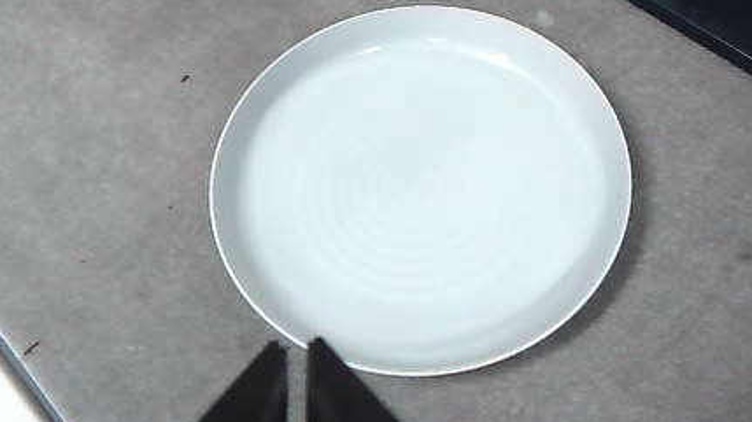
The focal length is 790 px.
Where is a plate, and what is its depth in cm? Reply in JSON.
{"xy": [421, 182], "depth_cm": 36.7}
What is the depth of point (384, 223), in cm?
36.1
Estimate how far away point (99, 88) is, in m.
0.43
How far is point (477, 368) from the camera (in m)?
0.33
